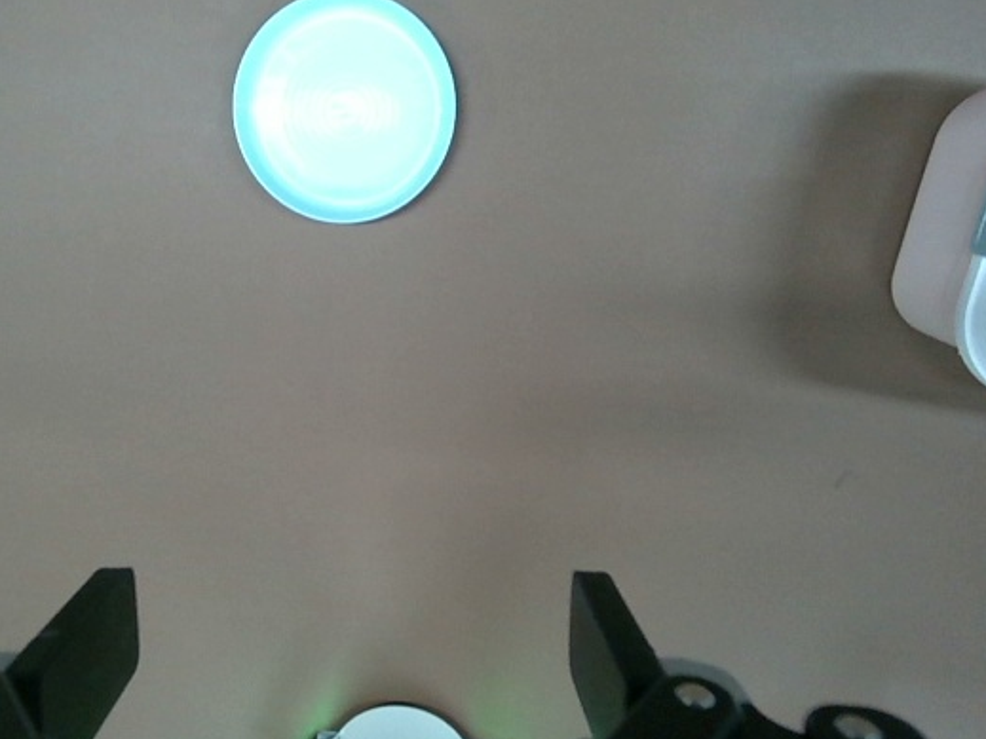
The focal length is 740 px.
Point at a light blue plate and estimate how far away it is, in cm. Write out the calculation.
Pixel: (342, 105)
Edges: (232, 106), (456, 106)
Size in the image = 456 − 232 = 224 px
Physical size ≈ 18.5 cm
Depth = focal length × physical size / size in the image = 740 × 18.5 / 224 = 61.1 cm
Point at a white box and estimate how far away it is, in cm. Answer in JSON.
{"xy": [952, 240], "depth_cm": 51.1}
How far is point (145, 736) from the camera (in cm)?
77.1
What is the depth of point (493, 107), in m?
0.61
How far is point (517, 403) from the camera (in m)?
0.66
